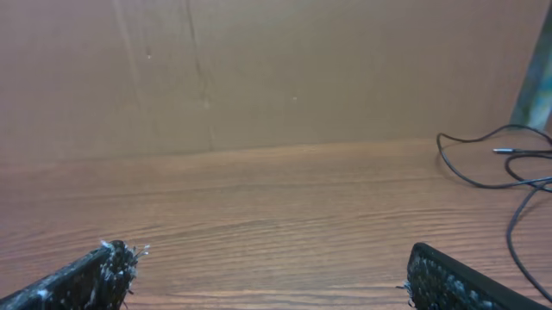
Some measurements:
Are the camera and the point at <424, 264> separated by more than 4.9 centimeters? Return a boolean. true
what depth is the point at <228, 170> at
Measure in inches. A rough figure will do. approximately 22 inches
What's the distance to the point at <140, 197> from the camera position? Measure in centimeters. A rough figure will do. approximately 50 centimeters
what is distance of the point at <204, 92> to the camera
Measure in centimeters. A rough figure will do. approximately 60 centimeters
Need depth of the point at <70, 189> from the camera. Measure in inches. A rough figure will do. approximately 22 inches
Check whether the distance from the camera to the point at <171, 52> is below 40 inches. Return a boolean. true
